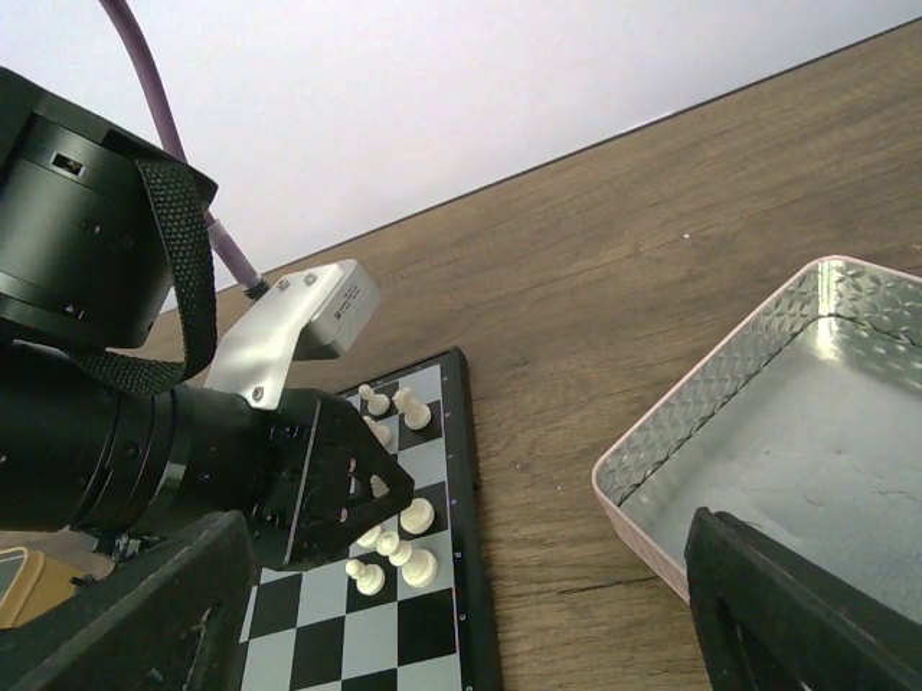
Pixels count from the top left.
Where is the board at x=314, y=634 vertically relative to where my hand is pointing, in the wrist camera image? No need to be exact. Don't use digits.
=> down one hundred ninety-six millimetres
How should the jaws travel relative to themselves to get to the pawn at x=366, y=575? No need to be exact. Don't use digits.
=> left fifty-two millimetres, down one hundred sixty-six millimetres, forward one hundred forty-six millimetres
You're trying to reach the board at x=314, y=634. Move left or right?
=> left
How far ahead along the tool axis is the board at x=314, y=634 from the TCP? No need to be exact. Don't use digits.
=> one hundred thirty-three millimetres
